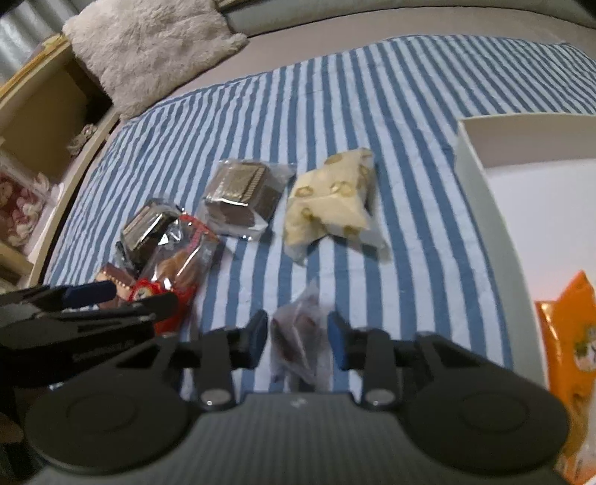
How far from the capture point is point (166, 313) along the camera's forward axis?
0.552 ft

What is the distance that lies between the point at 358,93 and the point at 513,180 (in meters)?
0.203

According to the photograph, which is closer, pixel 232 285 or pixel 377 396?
pixel 377 396

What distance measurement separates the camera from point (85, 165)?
1.518 ft

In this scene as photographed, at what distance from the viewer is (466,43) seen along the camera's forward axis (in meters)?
0.273

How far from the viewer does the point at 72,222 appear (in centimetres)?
34.3

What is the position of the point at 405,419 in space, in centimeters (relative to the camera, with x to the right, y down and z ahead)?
(2.3, 3.6, 4.8)

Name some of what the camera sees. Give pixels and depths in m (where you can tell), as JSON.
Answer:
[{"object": "orange packet", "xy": [574, 336]}, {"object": "dark snack", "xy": [298, 340], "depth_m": 0.152}, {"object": "white box", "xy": [484, 175], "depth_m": 0.128}]

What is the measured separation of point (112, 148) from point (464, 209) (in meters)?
0.563

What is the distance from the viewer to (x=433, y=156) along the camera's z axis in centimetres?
21.1

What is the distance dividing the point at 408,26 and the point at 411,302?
552 mm

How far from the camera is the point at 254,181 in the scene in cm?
23.9

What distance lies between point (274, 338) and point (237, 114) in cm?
31.5

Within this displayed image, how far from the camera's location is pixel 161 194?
1.024 ft

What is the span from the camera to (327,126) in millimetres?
275

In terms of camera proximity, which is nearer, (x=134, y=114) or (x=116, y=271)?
(x=116, y=271)

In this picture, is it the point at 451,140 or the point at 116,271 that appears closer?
the point at 451,140

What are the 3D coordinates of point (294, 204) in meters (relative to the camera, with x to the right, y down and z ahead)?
(-0.004, -0.037, 0.208)
